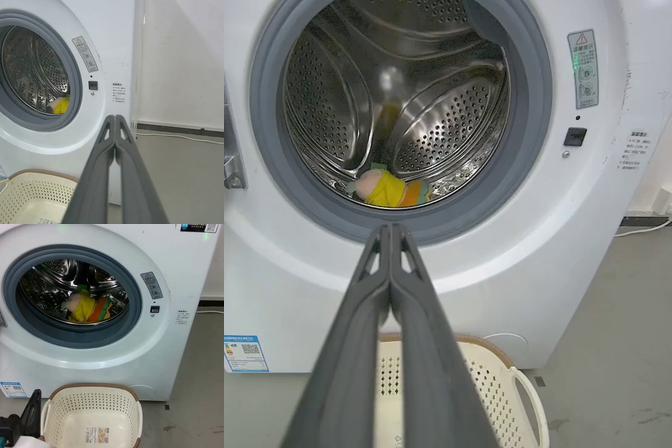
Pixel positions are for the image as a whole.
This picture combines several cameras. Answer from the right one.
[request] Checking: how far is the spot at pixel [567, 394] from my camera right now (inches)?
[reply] 25.0
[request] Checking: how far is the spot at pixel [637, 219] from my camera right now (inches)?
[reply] 46.4
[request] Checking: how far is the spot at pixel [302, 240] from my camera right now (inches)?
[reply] 15.8
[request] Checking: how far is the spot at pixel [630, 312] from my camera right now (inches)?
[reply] 33.4
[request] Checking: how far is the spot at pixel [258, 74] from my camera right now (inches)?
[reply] 11.1
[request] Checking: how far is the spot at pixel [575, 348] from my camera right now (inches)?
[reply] 28.7
